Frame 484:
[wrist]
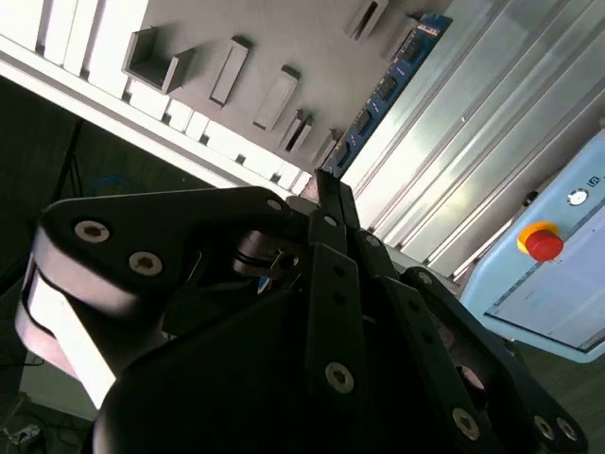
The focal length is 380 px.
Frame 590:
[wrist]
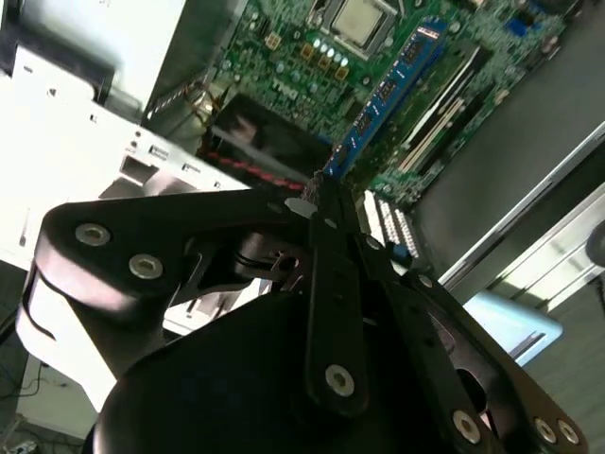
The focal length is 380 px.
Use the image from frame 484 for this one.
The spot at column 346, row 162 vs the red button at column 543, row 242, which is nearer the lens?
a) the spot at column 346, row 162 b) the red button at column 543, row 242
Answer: a)
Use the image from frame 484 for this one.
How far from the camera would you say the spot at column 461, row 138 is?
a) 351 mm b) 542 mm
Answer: a)
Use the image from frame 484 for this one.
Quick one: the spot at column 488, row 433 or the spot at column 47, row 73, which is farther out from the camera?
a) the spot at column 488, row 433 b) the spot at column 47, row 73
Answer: b)
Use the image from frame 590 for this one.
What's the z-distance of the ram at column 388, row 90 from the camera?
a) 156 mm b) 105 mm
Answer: a)
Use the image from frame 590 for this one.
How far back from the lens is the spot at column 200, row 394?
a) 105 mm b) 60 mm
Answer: b)
